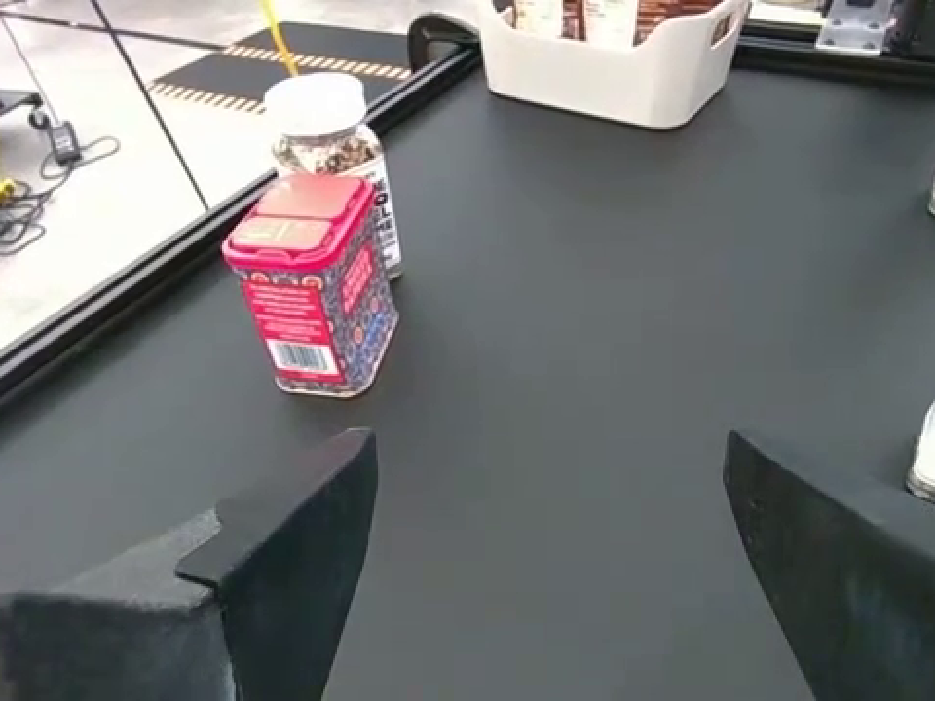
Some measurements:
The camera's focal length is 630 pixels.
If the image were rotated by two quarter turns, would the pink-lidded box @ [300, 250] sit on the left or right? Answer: right
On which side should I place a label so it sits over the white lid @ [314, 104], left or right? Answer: left
